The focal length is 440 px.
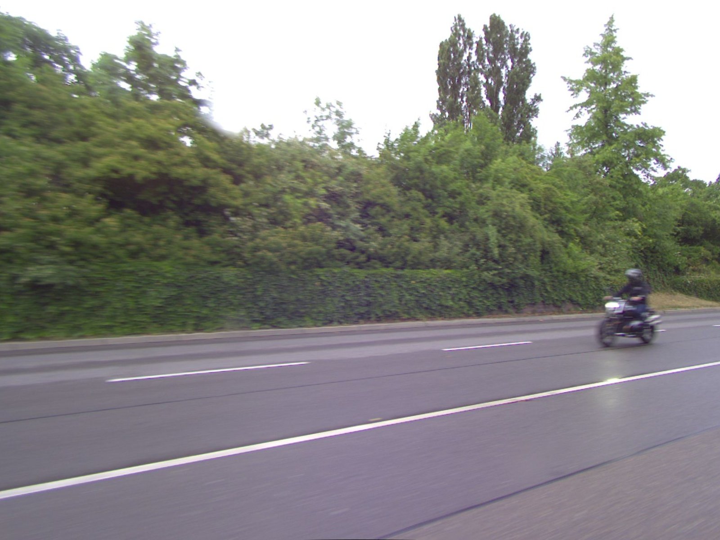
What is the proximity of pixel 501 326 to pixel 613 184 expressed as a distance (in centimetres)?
1856

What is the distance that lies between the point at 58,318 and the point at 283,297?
4.79 m

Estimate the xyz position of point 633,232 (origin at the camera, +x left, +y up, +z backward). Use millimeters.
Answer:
(-14893, 1941, -23991)

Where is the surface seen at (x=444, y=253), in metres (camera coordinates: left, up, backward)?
(-2.89, 0.55, -15.16)

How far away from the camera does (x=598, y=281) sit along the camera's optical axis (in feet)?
60.3

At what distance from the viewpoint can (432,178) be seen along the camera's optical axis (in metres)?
15.8

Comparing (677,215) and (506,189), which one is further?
(677,215)

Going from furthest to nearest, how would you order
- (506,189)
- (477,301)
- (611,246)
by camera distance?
(611,246) → (506,189) → (477,301)

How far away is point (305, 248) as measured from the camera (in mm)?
11948

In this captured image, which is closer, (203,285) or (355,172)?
(203,285)

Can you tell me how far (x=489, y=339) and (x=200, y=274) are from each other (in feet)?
22.5

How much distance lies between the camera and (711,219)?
2656cm

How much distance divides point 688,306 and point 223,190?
21497mm

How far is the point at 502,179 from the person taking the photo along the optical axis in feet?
51.8

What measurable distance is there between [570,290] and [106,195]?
16.3 m

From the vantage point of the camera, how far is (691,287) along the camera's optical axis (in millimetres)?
25322

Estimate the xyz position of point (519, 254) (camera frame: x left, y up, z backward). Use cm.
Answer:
(-572, 55, -1584)

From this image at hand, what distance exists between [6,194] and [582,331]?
13.4 meters

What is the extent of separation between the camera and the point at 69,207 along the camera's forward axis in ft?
32.8

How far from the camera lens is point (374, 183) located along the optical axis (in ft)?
46.5

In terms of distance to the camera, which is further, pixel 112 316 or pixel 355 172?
pixel 355 172

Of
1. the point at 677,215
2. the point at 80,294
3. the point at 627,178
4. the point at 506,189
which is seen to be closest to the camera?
the point at 80,294

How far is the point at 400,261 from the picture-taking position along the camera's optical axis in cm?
1483
